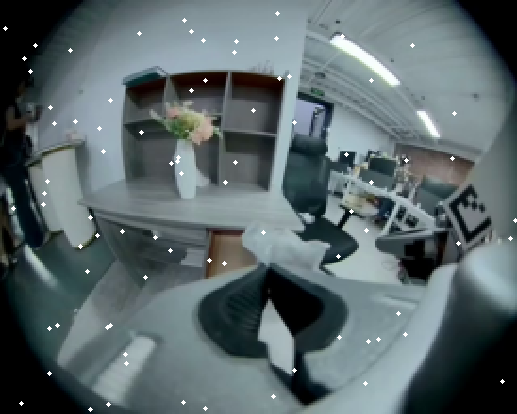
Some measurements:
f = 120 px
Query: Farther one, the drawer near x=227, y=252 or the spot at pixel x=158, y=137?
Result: The spot at pixel x=158, y=137
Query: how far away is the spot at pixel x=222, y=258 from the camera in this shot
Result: Approx. 38.0cm
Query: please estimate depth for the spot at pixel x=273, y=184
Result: Approx. 73.9cm
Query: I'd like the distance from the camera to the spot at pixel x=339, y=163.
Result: Approx. 262.3cm
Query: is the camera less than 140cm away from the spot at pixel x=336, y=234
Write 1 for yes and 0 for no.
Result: 1
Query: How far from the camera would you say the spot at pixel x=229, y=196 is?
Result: Approx. 49.6cm
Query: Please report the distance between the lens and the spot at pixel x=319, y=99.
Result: Approx. 243.9cm
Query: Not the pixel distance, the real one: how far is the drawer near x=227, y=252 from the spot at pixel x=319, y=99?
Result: Approx. 396.5cm
